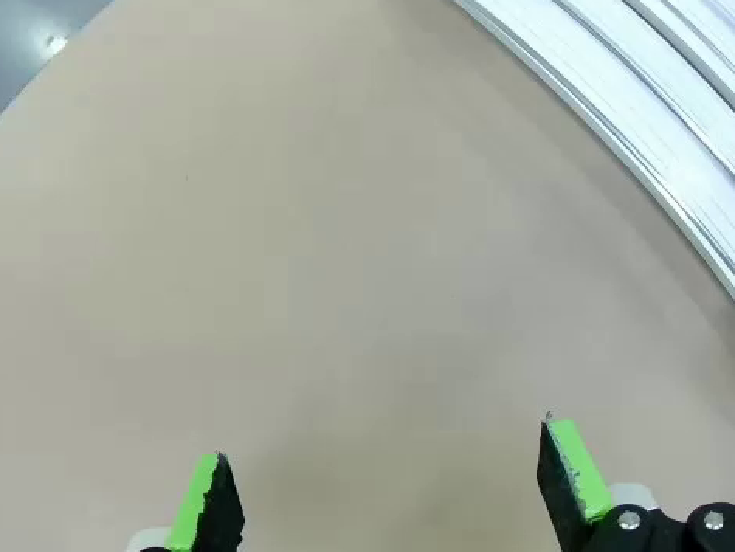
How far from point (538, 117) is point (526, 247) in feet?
0.206

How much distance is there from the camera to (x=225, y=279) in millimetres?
263

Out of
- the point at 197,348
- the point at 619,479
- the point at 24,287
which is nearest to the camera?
the point at 619,479

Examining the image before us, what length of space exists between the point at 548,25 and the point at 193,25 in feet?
0.627

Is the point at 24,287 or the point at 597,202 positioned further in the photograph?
the point at 24,287

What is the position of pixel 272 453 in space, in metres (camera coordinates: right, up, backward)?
(-0.044, -0.082, -0.249)

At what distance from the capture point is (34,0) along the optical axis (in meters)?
1.431

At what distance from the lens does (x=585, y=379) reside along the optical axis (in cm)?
23.2

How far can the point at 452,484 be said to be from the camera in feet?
0.770

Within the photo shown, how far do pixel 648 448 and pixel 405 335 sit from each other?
12.4 centimetres

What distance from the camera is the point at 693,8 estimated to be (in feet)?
0.784

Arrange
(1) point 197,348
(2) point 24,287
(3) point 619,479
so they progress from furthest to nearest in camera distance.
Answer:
(2) point 24,287, (1) point 197,348, (3) point 619,479

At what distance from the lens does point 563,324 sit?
236mm

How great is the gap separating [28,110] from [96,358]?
16.7cm

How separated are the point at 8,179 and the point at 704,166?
38.5 cm

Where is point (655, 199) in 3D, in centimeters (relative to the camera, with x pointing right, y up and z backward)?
(13.3, 3.6, -23.5)

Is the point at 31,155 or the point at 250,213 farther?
the point at 31,155

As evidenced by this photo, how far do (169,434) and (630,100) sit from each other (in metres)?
0.274

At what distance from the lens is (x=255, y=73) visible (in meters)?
0.274

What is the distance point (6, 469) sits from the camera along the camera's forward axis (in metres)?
0.271

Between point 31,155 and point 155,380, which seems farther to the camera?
point 31,155

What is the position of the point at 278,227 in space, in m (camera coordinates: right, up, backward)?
(-0.042, 0.023, -0.262)

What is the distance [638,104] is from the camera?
236 mm
